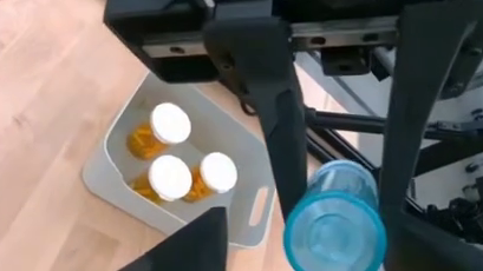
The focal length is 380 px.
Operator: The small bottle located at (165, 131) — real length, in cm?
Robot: Approx. 7.5 cm
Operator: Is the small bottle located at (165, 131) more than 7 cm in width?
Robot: No
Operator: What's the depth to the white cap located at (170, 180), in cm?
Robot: Approx. 37.5 cm
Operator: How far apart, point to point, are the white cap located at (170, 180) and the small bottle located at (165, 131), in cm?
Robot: Approx. 5.3 cm
